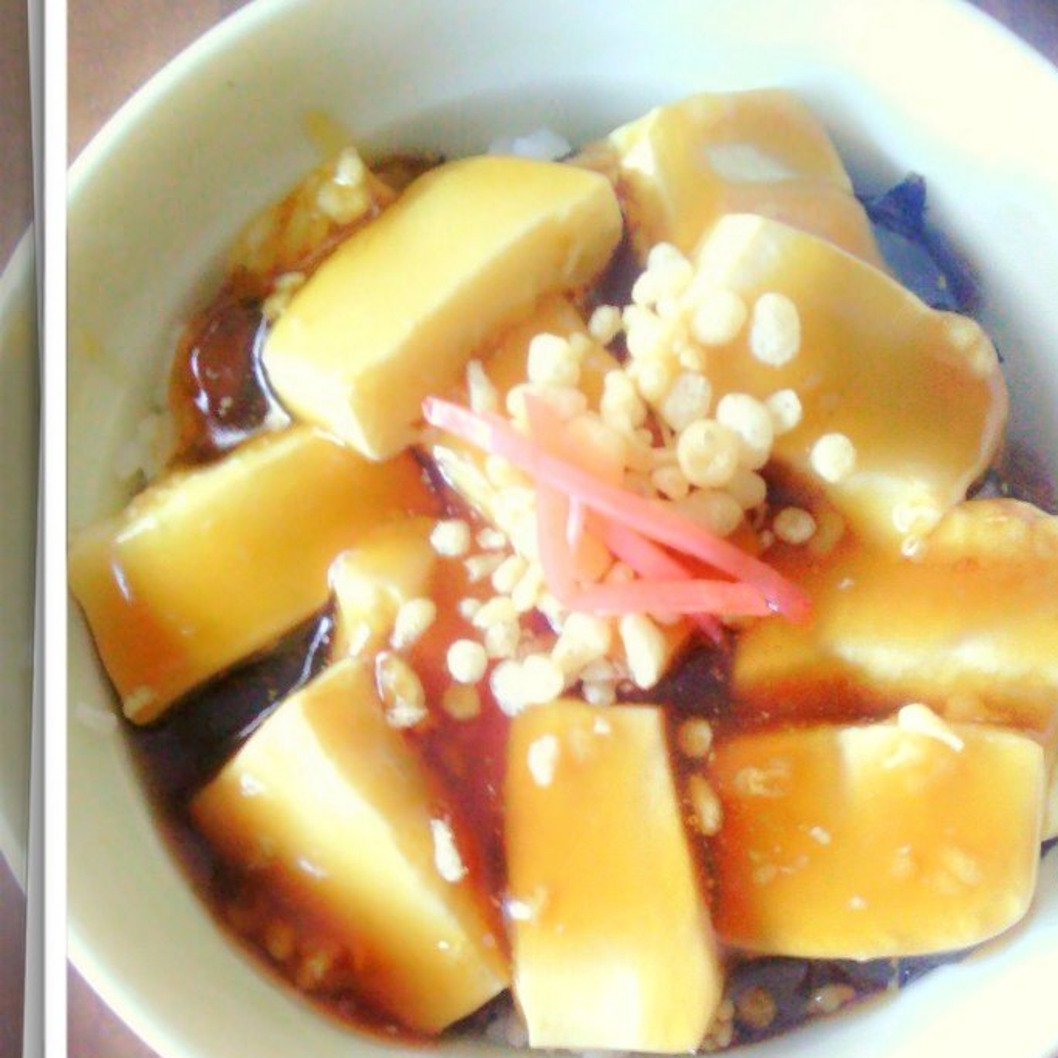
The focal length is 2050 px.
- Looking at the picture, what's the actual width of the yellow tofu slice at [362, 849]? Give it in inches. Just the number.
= 1.0
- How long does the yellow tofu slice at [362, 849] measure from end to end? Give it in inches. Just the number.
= 1.9
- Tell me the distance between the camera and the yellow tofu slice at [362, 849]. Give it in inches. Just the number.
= 10.6
